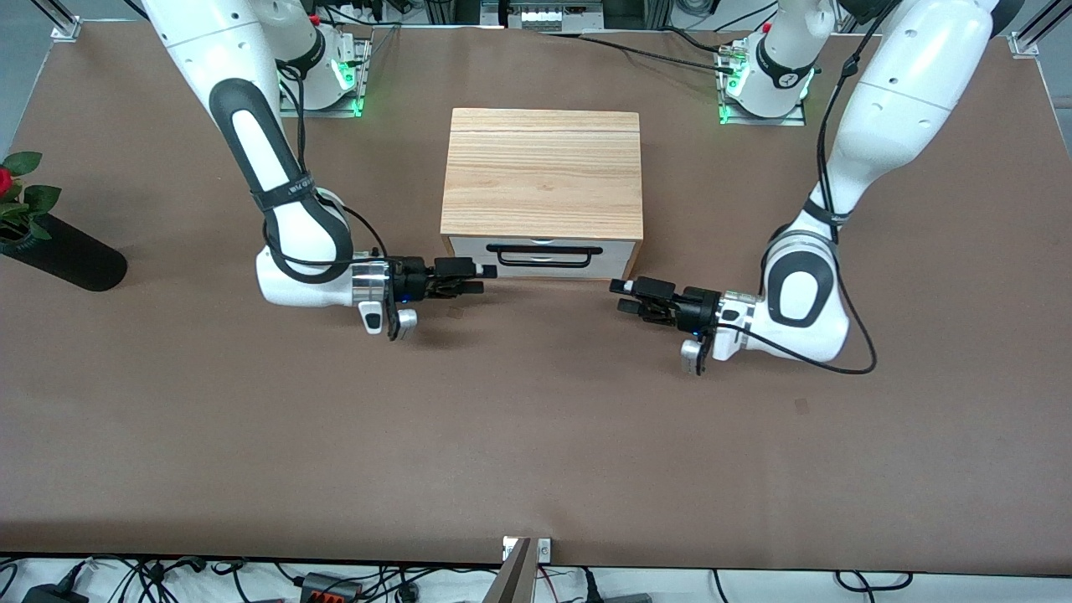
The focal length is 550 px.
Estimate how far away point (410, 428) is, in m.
1.04
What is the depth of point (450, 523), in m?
0.98
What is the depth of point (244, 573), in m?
0.96
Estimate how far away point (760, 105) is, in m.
1.23
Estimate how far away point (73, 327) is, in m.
1.11
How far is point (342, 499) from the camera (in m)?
0.99
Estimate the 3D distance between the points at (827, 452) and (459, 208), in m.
0.81
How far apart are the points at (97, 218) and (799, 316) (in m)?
1.40
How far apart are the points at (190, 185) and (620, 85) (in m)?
1.00
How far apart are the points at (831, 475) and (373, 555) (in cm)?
84.3
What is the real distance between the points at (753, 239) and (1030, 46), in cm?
90.9
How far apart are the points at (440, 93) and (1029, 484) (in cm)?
142.7
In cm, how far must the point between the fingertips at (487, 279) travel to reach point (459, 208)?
13.3
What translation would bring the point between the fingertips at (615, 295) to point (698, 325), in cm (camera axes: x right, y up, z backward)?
11.8, -4.8, 7.7
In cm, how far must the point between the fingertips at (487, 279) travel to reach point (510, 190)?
16.2
